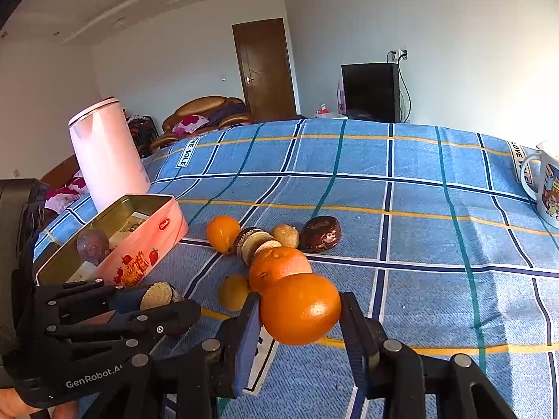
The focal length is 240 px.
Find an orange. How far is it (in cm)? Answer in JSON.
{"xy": [301, 305], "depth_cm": 10.2}
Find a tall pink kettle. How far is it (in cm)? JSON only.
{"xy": [105, 151], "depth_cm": 32.0}
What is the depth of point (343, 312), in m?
0.10
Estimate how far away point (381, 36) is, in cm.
127.5
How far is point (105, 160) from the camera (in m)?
0.33
